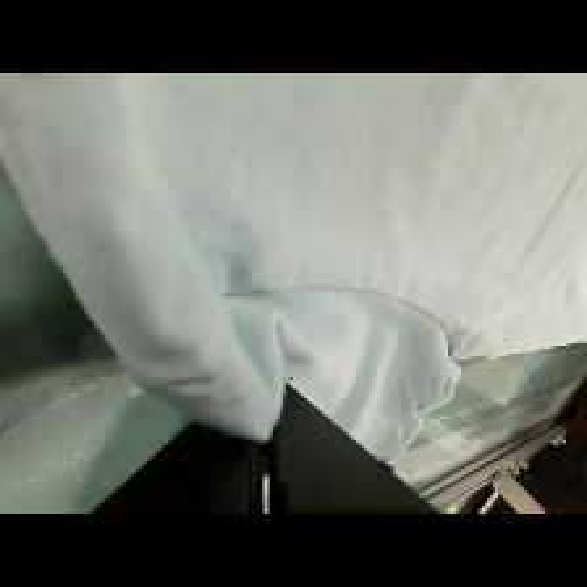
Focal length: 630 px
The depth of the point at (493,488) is 0.576 m.
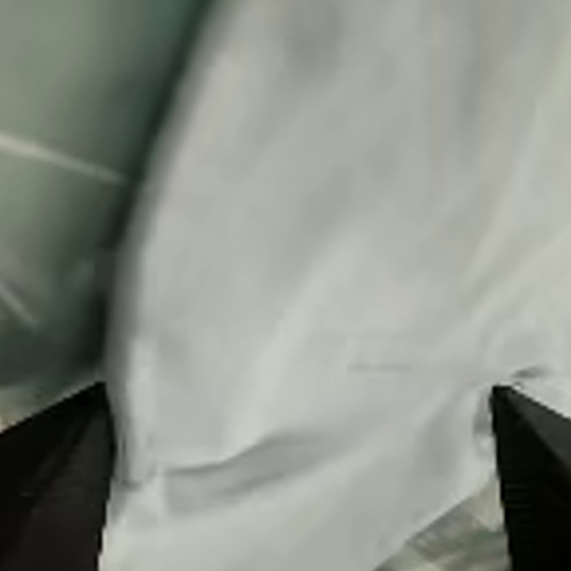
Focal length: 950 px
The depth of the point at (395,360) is 0.271 m.
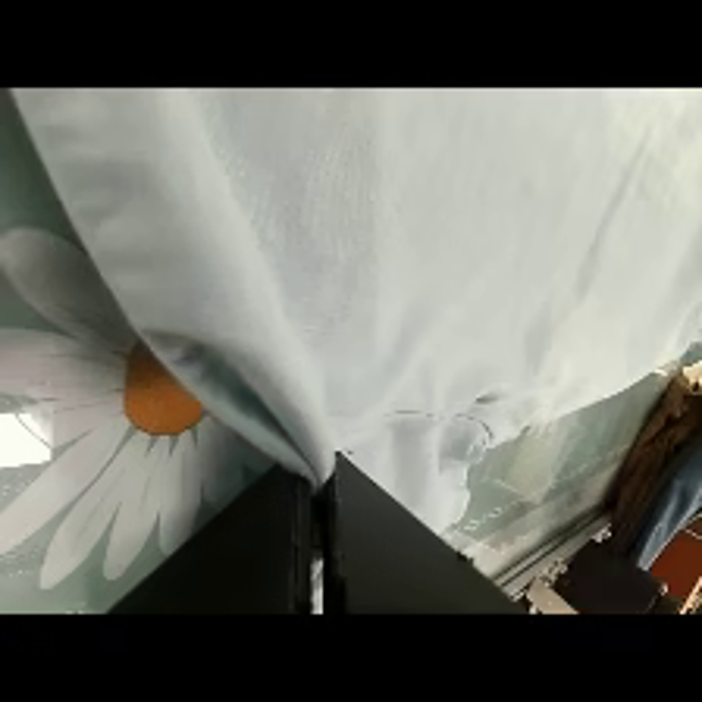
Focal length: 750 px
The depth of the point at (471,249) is 0.269 m.
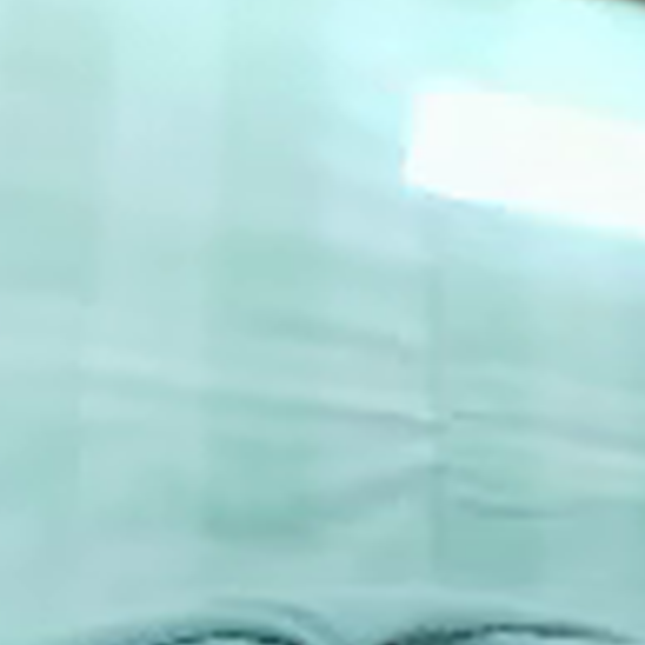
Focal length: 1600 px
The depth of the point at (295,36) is 0.581 m.
